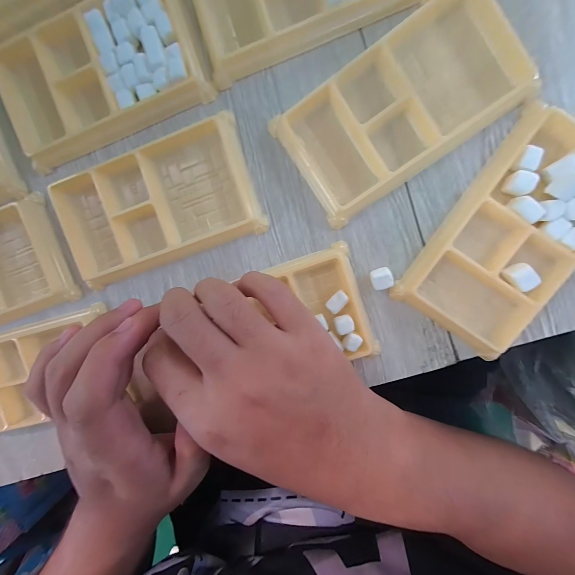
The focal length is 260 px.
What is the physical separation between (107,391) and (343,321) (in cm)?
13.0

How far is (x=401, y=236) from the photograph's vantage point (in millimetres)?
167

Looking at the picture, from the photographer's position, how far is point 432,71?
0.155 metres

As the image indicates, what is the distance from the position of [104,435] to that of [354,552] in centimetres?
19.1

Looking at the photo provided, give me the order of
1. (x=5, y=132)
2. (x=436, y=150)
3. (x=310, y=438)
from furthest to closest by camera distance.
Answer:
(x=5, y=132) > (x=436, y=150) > (x=310, y=438)

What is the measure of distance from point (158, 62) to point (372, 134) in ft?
0.446

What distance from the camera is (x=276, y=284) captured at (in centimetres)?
13.1

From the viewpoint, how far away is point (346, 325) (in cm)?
16.5

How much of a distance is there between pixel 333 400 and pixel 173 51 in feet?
0.717

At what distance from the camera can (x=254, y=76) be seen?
16.3cm

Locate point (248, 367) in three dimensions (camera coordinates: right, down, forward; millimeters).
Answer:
(-17, 36, 115)

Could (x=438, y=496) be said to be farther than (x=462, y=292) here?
No

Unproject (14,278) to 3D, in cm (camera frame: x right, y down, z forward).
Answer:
(-20.4, -0.7, 19.3)

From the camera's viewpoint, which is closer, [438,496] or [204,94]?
[438,496]

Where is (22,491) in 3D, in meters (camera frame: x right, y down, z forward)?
(-0.407, 0.313, 0.396)

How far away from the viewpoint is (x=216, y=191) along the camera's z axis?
0.574 feet

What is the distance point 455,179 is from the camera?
0.161m

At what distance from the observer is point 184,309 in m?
0.119

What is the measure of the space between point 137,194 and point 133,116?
0.048 metres

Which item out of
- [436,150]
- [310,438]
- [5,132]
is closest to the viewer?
[310,438]

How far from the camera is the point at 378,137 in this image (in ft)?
0.516

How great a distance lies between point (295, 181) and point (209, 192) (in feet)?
0.194
